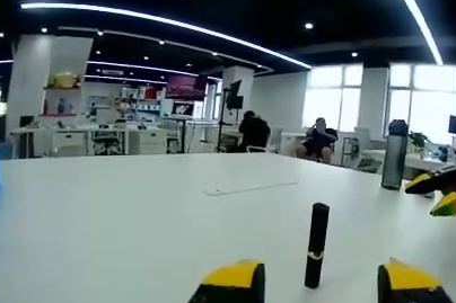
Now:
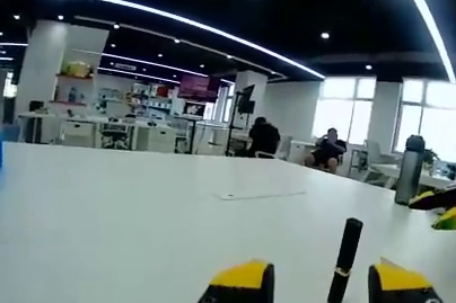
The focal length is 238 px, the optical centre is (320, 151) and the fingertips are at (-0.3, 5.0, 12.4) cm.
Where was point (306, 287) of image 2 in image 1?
[295, 276]
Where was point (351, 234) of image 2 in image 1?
[321, 219]
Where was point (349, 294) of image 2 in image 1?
[325, 276]
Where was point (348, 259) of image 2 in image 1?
[321, 244]
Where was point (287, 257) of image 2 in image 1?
[277, 247]
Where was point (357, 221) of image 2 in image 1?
[323, 205]
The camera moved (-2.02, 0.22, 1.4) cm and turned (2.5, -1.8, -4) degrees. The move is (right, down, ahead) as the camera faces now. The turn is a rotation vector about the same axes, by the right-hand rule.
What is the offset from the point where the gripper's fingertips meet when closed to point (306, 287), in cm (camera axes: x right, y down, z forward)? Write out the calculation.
Match in image 1: (295, 276)
Lens distortion: too large to triangulate
Estimated depth ≈ 24.8 cm
Right of the camera ≈ -1.6 cm
Down from the camera ≈ 16.1 cm
From the fingertips = (right, down, depth) - fingertips = (-1.6, 16.1, 24.8) - (-0.3, 5.0, 12.4) = (-1.3, 11.1, 12.4) cm
Is that point where the fingertips would close? no
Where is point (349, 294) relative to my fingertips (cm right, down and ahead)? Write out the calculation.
Match in image 1: (325, 276)
Lens distortion: too large to triangulate
Estimated depth ≈ 24.6 cm
Right of the camera ≈ 3.5 cm
Down from the camera ≈ 17.1 cm
From the fingertips = (right, down, depth) - fingertips = (3.5, 17.1, 24.6) - (-0.3, 5.0, 12.4) = (3.8, 12.1, 12.2) cm
Is that point where the fingertips would close? no
